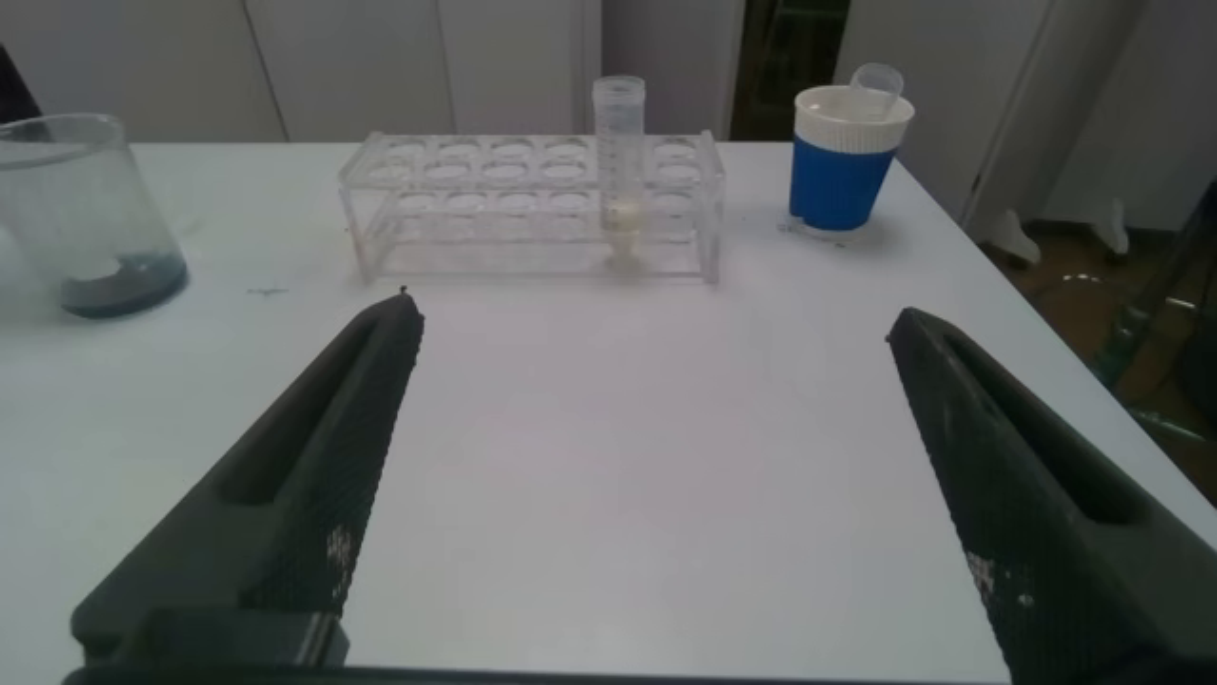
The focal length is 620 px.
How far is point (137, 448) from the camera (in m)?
0.302
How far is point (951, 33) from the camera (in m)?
1.346
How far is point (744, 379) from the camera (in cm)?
33.8
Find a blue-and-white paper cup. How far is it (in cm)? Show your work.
Location: (843, 149)
Opposite edges: (794, 151), (887, 171)
Span in pixels = √((887 - 794)² + (171 - 151)²) = 95 px
Real span ≈ 6.4 cm
Depth = focal length × real span / span in pixels = 620 × 6.4 / 95 = 41.8 cm
